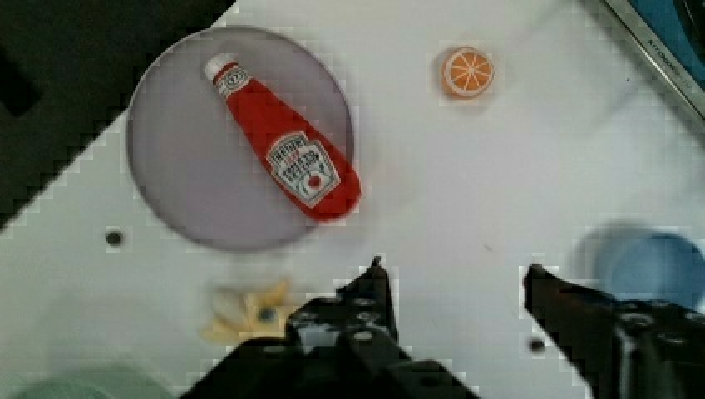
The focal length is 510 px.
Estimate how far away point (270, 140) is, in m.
0.494
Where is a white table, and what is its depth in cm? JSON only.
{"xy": [466, 167], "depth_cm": 55.3}
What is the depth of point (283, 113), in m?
0.499
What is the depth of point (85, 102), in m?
1.151
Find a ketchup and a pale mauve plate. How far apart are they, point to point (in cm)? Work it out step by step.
Ketchup: at (288, 140), depth ≈ 49.3 cm
Pale mauve plate: at (182, 167), depth ≈ 53.3 cm
Gap in the image plane ≈ 11.8 cm
Depth gap = 53.3 - 49.3 = 4.0 cm
Distance = √(gap in the image plane² + depth gap²) = √(11.8² + 4.0²) = 12.5 cm
